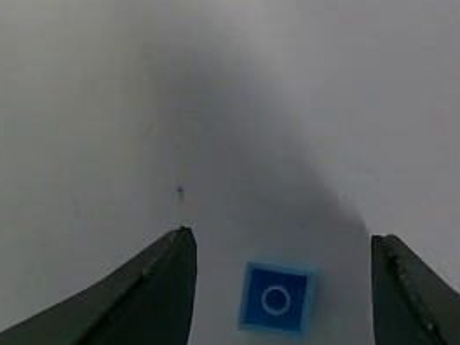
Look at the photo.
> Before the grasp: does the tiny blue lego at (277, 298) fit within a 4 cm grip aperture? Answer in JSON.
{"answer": true}
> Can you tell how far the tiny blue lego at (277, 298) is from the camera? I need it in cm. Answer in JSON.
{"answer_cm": 15.8}
